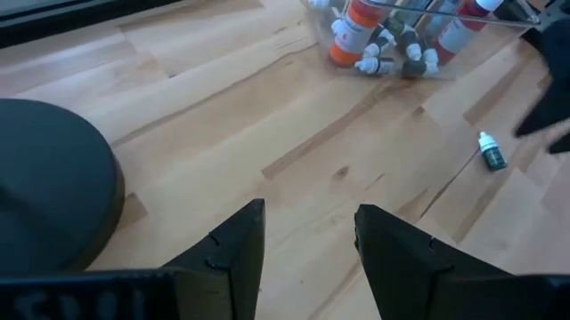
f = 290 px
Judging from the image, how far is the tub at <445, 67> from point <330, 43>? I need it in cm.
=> Around 16.3 cm.
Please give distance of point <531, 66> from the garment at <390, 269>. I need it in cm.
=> Not found.
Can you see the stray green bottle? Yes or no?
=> Yes.
